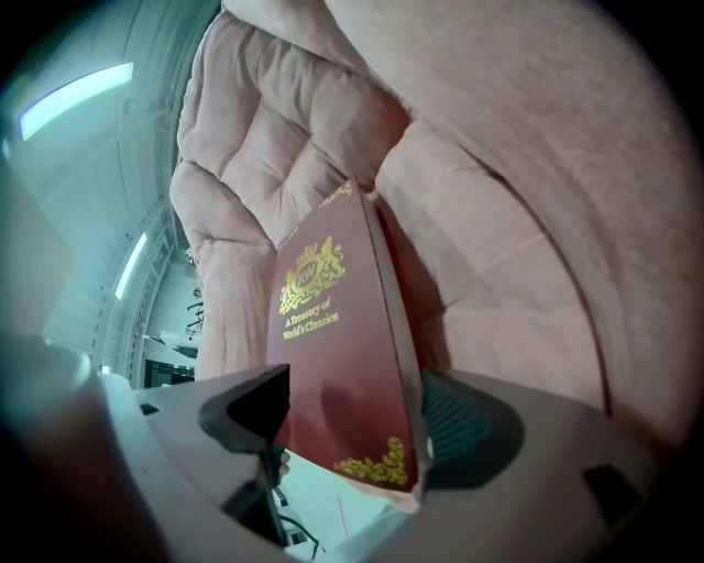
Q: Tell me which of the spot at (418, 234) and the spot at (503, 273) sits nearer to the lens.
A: The spot at (503, 273)
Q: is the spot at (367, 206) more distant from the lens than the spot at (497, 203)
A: Yes
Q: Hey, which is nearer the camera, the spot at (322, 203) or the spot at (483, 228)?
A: The spot at (483, 228)
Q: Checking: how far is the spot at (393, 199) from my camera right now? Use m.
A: Approx. 0.154 m
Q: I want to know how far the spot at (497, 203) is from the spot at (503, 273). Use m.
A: Approx. 0.038 m
